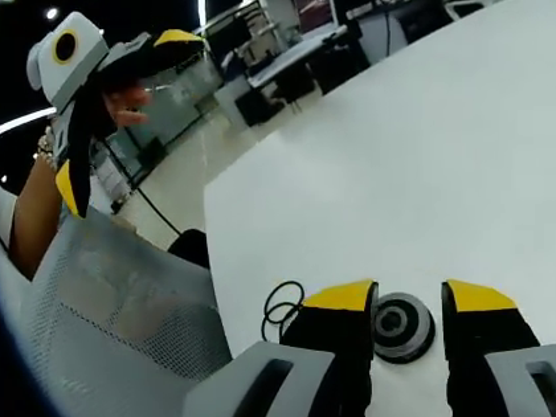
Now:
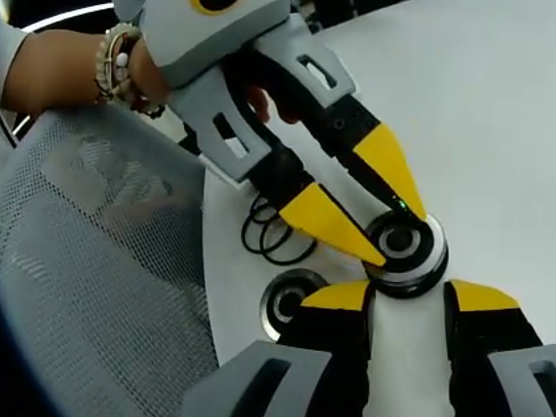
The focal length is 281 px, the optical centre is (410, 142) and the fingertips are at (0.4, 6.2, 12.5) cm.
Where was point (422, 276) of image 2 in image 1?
[412, 350]
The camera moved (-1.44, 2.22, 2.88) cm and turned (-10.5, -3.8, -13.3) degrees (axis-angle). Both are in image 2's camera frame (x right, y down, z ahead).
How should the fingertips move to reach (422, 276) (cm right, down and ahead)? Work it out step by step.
Match in image 1: (412, 350)
Lens distortion: too large to triangulate
Depth by eye: about 11.4 cm
Right of the camera: about 0.5 cm
Down from the camera: about 5.9 cm
From the fingertips = (right, down, depth) - fingertips = (0.5, 5.9, 11.4) - (0.4, 6.2, 12.5) = (0.1, -0.3, -1.1) cm
Would the fingertips close on that exact spot? yes
